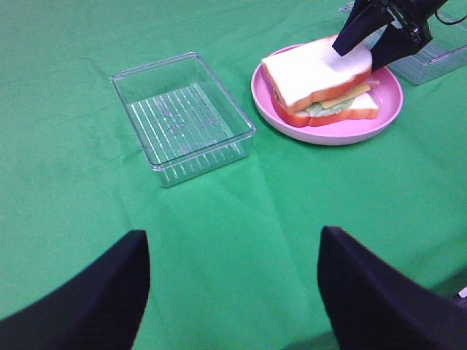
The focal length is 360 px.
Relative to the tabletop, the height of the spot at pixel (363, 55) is 7.2 cm.
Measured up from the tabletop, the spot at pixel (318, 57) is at 6.1 cm.
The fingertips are 24.4 cm off the tabletop.
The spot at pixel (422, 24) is 13.4 cm above the tabletop.
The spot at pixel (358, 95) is 2.6 cm above the tabletop.
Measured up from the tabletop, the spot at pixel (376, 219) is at 0.0 cm.
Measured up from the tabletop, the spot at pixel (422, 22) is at 13.6 cm.
